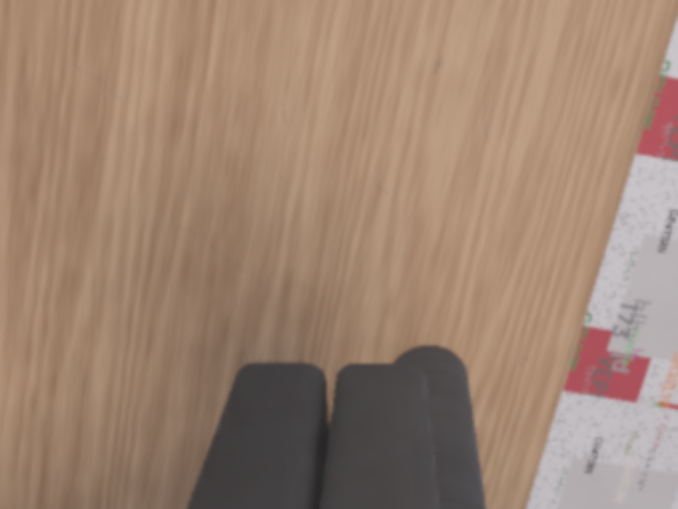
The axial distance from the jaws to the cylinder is 53 millimetres.
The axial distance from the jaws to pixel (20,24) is 100 millimetres.
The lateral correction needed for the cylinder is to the right.
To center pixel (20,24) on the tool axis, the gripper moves 65 millimetres left and 10 millimetres up.
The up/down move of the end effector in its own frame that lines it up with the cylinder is 57 millimetres down.
